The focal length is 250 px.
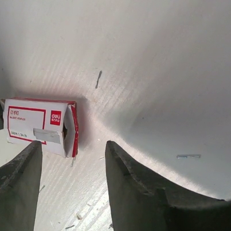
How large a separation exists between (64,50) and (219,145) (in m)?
0.112

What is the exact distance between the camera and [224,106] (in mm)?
128

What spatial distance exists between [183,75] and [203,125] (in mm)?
28

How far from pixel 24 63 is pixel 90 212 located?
0.130m

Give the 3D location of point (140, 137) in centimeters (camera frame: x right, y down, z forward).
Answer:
(1.4, 1.3, 15.4)

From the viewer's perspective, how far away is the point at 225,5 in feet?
0.388

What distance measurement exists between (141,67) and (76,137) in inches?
2.56

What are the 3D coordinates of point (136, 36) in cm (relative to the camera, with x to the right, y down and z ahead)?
(1.1, -4.4, 14.1)

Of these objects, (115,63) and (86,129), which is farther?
(86,129)

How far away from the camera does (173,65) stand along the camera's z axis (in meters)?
0.135

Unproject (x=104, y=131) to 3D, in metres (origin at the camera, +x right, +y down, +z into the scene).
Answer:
(-0.008, 0.011, 0.167)

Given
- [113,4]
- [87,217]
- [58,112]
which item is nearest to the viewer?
[113,4]

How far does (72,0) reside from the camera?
15.6 cm

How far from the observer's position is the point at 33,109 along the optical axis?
17.8 centimetres

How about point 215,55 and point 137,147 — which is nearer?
point 215,55

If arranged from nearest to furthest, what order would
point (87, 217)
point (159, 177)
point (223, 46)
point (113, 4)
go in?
point (159, 177) → point (223, 46) → point (113, 4) → point (87, 217)

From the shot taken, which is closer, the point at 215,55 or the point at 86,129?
the point at 215,55

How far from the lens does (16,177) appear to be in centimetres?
8.4

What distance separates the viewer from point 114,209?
114mm

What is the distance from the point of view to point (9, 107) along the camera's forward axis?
191 millimetres

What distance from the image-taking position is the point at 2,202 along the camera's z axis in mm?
63

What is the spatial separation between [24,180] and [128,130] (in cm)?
8.1

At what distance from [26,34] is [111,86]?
84mm
